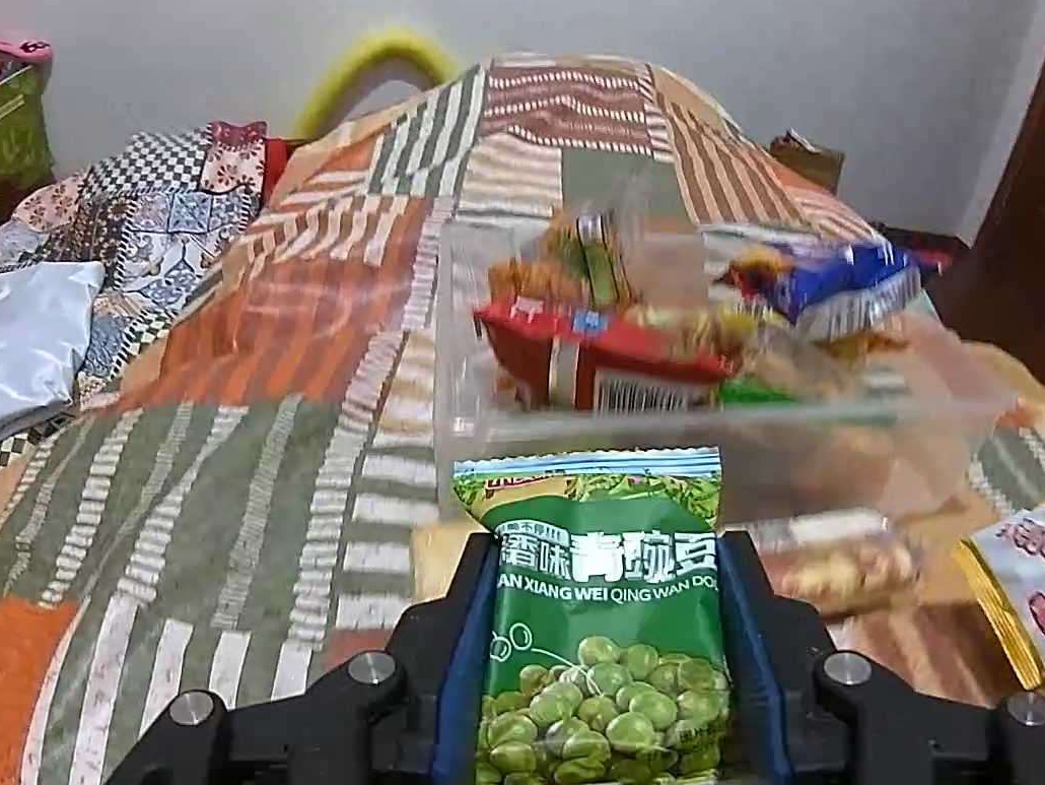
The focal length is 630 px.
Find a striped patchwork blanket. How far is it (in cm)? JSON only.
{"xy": [214, 527], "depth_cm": 21.0}
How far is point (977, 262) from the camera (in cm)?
214.2
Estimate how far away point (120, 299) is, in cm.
56.3
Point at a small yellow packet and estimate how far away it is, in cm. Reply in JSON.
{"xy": [1037, 600], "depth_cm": 17.1}
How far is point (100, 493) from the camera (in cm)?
21.7
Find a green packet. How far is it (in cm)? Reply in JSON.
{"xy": [609, 688], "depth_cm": 9.2}
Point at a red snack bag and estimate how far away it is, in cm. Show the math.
Pixel: (563, 357)
Edges: (490, 346), (718, 385)
Apparent size = sqrt((718 - 490)^2 + (385 - 346)^2) = 231 px
Real size ≈ 8.1 cm
Distance = focal length * real size / apparent size = 630 * 8.1 / 231 = 22.1 cm
